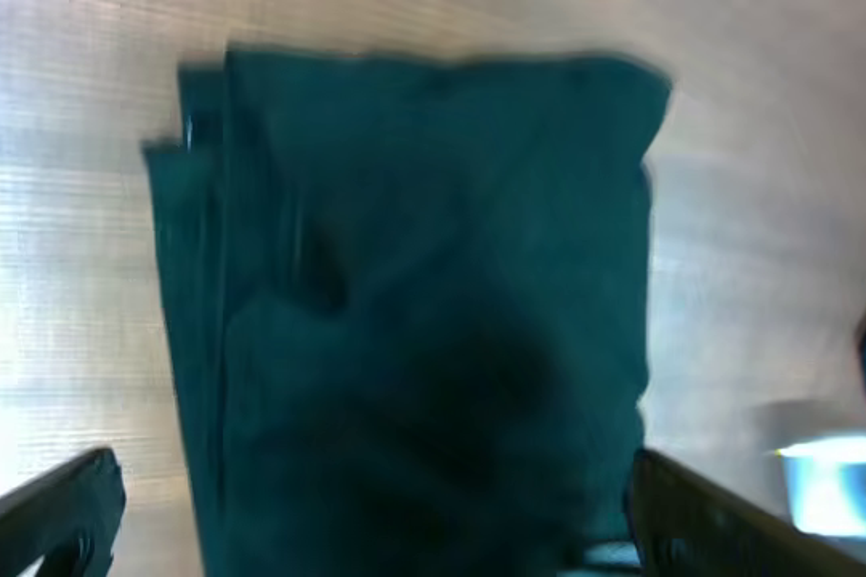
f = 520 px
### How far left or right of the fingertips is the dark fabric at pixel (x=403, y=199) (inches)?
0.5 in right

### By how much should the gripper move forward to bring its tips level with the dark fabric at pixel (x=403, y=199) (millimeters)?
179 mm

